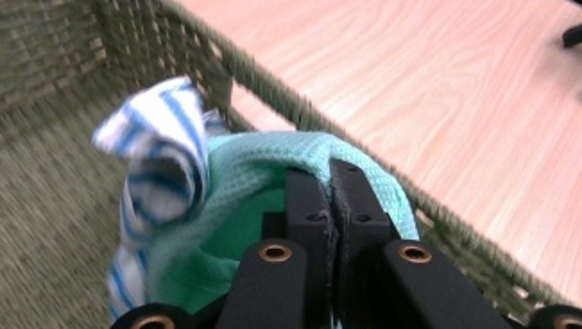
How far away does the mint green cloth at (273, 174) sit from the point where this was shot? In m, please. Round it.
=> Depth: 0.11 m.
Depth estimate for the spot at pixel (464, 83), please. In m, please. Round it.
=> Around 0.40 m.
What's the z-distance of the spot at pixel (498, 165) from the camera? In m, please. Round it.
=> 0.34 m from the camera.
